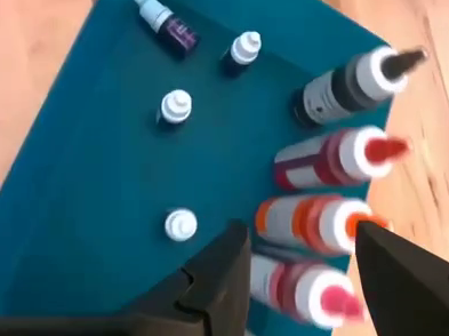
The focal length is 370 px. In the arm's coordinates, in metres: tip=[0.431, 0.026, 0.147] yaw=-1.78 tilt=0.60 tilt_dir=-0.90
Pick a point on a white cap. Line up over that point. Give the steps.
White cap: pixel (182, 218)
Spot straight below the gripper: (196, 216)
Offset right in the image ≈ -0.010 m
Offset up in the image ≈ -0.001 m
Image right, in the arm's axes = (cos(yaw), sin(yaw)) = (cos(-1.78), sin(-1.78)) = (-0.208, -0.978)
Image up, in the arm's axes = (-sin(yaw), cos(yaw)) = (0.978, -0.208)
Move = offset right * image right + offset up * image up = -0.010 * (-0.208, -0.978) + (-0.001) * (0.978, -0.208) = (0.001, 0.010) m
Target = tip + move = (0.431, 0.026) + (0.001, 0.010) = (0.432, 0.036) m
Distance to move = sqrt(0.001^2 + 0.010^2) = 0.010 m
Already lined up (within 0.02 m)? 0.010 < 0.02, so yes
